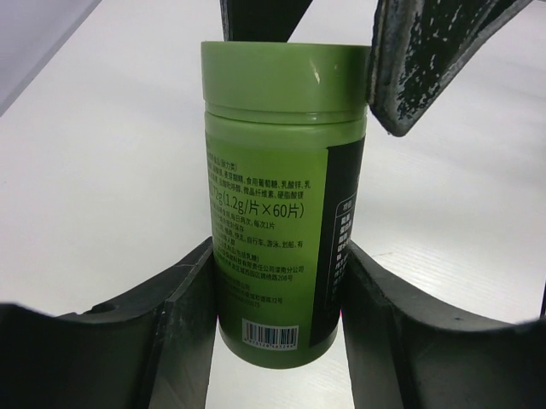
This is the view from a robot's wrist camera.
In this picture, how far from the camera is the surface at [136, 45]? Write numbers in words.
Forty-nine centimetres.
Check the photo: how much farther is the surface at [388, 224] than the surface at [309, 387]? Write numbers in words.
Six centimetres.
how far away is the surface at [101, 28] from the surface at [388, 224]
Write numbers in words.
Fifty-one centimetres.
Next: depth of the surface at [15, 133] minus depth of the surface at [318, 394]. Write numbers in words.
Twelve centimetres.
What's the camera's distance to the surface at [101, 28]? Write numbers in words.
Fifty-one centimetres.
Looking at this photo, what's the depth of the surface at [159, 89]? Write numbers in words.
Forty-six centimetres.
